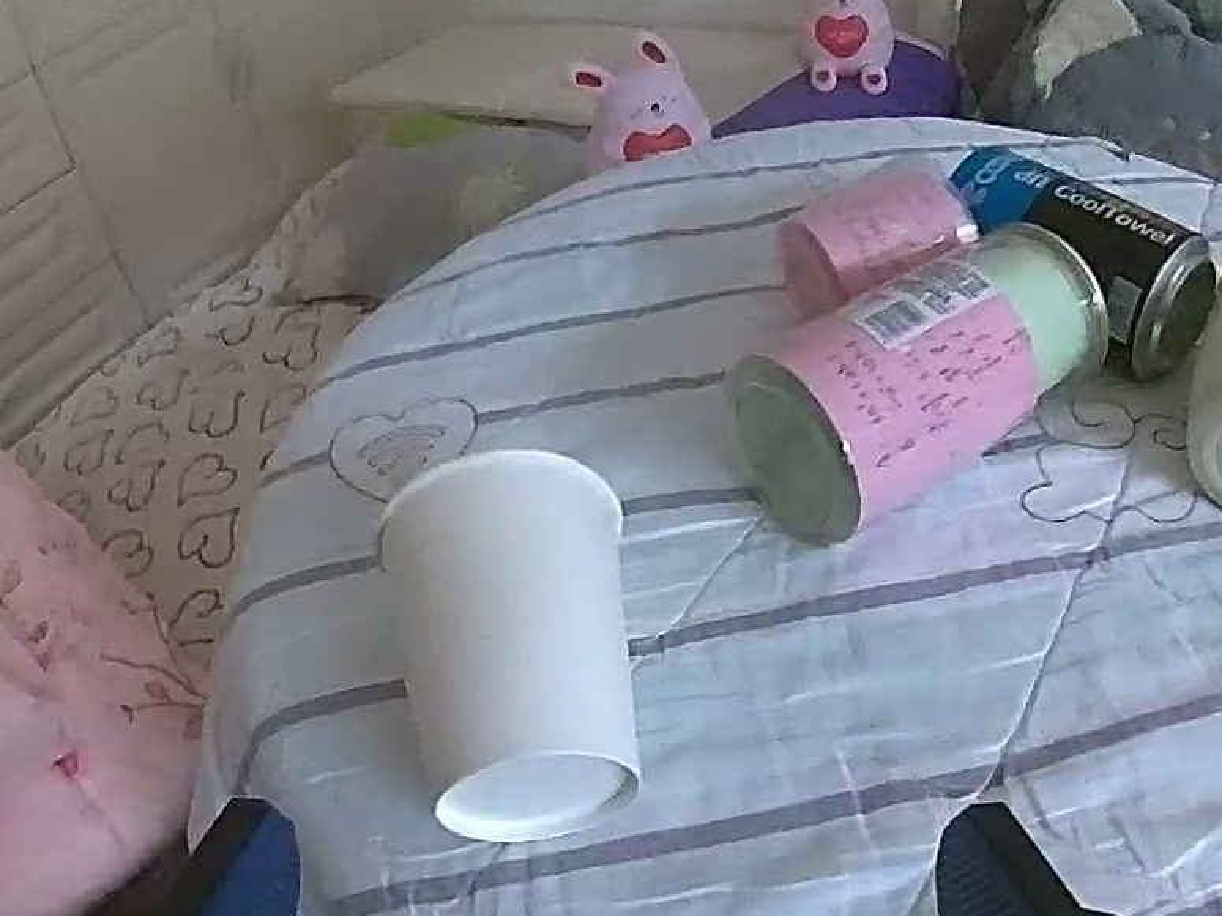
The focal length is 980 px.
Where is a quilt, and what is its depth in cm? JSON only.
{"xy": [1106, 744], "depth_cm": 24.0}
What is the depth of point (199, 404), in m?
1.25
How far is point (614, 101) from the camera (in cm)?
73.7
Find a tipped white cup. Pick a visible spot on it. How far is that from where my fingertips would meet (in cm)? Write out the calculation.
Where the fingertips would meet: at (620, 832), depth ~ 12.9 cm
Tipped white cup: at (510, 642), depth ~ 23.9 cm
Ahead = object depth - fingertip depth = 23.9 - 12.9 = 11.0 cm
Right of the fingertips ~ -2.6 cm
Down from the fingertips ~ -1.7 cm
Distance = sqrt(ahead**2 + right**2 + down**2) = sqrt(11.0**2 + (-2.6)**2 + (-1.7)**2) = 11.4 cm
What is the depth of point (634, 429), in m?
0.37
